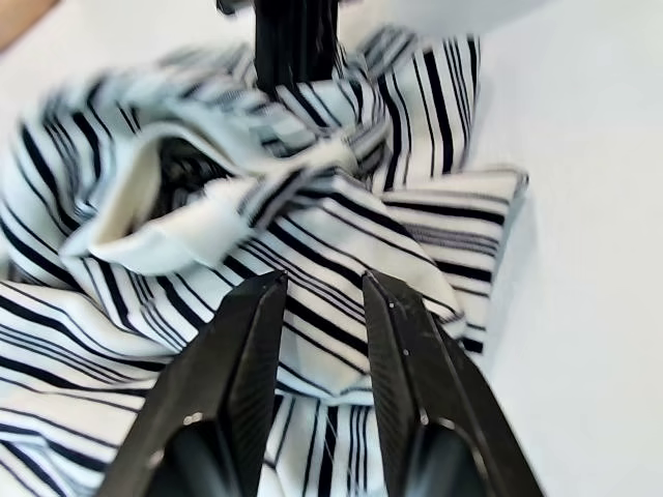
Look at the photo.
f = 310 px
<question>Estimate depth: point [60, 311]. In meters, please.</question>
<answer>0.120 meters</answer>
<question>Looking at this photo, what's the depth of point [94, 454]? In meters, please.</question>
<answer>0.095 meters</answer>
<question>How far does the camera sit from point [205, 350]? In meters, please.</question>
<answer>0.062 meters</answer>
<question>Camera-to-point [85, 287] range? In meters, please.</question>
<answer>0.119 meters</answer>
<question>What depth does the camera see point [97, 251] at? In meters, please.</question>
<answer>0.108 meters</answer>
<question>Which is closer: point [310, 146], point [341, 413]?</question>
<answer>point [341, 413]</answer>
<question>How far are point [310, 146] and point [85, 287] from each other? In meters, please.</question>
<answer>0.104 meters</answer>
<question>how far away is point [60, 311] from point [341, 413]
In meters, please.</question>
<answer>0.113 meters</answer>
